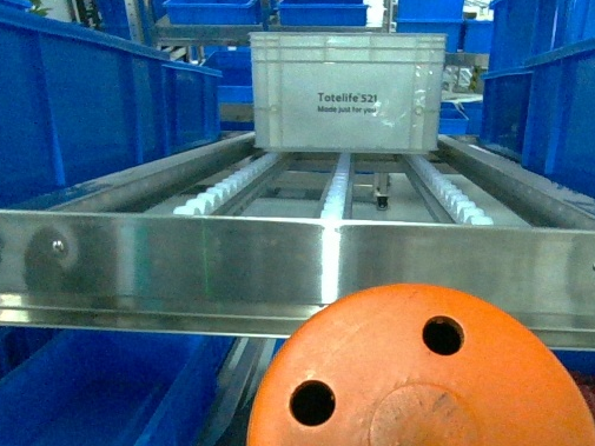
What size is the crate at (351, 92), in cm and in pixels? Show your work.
Physical span ≈ 36.4 cm
Edge pixels: (255, 91), (440, 94)
Apparent span = √((440 - 255)² + (94 - 91)²) = 185 px
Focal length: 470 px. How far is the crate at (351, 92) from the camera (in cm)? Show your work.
Depth = focal length · physical span / apparent span = 470 · 36.4 / 185 = 92.5 cm
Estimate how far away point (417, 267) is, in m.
0.34
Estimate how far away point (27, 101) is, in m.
0.44
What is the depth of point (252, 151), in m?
1.02
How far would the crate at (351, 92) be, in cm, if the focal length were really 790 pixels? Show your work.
Depth = focal length · physical span / apparent span = 790 · 36.4 / 185 = 155.4 cm
